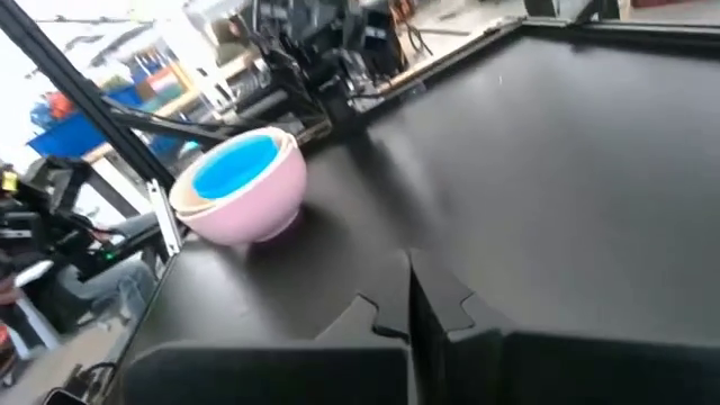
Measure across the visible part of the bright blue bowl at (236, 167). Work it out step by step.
Physical size ≈ 13.7 cm
Edges: (196, 192), (274, 142)
Apparent size = √((274 - 196)² + (192 - 142)²) = 93 px
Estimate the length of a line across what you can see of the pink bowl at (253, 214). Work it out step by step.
Physical size ≈ 15.7 cm
Edges: (205, 237), (306, 174)
Apparent size = √((306 - 205)² + (237 - 174)²) = 119 px
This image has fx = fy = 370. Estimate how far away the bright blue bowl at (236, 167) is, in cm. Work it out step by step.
Depth = focal length · physical size / apparent size = 370 · 13.7 / 93 = 54.5 cm
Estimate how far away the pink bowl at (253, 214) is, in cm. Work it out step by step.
Depth = focal length · physical size / apparent size = 370 · 15.7 / 119 = 48.8 cm
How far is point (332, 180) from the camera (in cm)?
61.8
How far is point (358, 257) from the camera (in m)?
0.394
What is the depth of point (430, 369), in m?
0.075
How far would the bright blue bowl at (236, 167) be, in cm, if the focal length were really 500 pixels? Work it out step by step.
Depth = focal length · physical size / apparent size = 500 · 13.7 / 93 = 73.7 cm
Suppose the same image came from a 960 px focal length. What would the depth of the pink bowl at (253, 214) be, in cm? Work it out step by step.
Depth = focal length · physical size / apparent size = 960 · 15.7 / 119 = 126.7 cm
